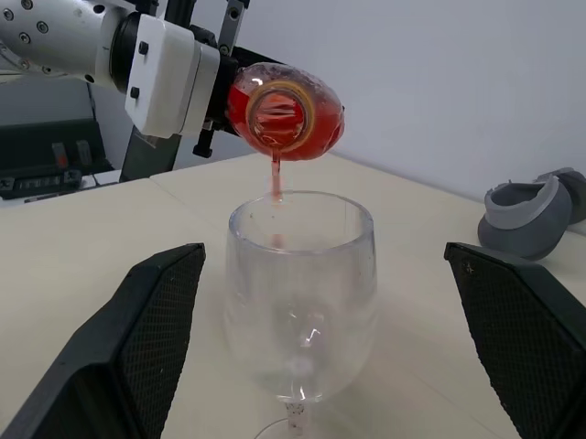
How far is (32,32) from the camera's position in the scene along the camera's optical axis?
0.201m

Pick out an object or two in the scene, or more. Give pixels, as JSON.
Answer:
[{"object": "wine glass", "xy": [299, 273]}, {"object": "bottle", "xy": [284, 112]}]

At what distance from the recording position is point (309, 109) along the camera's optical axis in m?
0.171

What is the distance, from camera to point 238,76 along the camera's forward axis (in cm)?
18.5

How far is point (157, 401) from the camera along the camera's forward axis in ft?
0.223

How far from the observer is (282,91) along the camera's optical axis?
17.0 centimetres

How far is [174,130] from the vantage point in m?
0.186

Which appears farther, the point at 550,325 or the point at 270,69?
the point at 270,69

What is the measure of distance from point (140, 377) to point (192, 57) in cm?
15.1

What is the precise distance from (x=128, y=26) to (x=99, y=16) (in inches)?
0.66

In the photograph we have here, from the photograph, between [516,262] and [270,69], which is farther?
[270,69]

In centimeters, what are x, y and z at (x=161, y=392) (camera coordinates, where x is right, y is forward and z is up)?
(-2.5, 7.0, -3.4)

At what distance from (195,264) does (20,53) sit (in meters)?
0.207

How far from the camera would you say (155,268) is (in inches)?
2.94

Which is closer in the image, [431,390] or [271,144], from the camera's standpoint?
[271,144]

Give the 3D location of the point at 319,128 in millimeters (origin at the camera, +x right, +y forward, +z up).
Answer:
(14, 177, 45)

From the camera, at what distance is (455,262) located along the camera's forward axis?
9.6 centimetres

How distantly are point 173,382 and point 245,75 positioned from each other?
15.0cm
